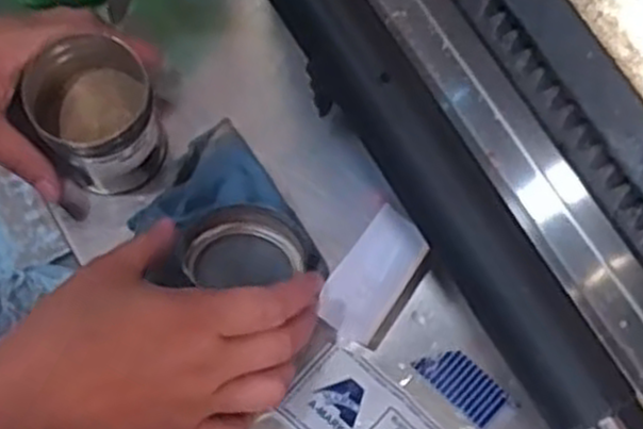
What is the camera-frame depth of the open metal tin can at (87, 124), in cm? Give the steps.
Edge pixels: (97, 33), (98, 194)
Physical size across the view ≈ 9.1 cm
Size in the image = √((98 − 97)² + (194 − 33)²) = 161 px
Focal length ≈ 800 px
Distance from the camera = focal length × physical size ÷ size in the image = 800 × 9.1 ÷ 161 = 45.2 cm
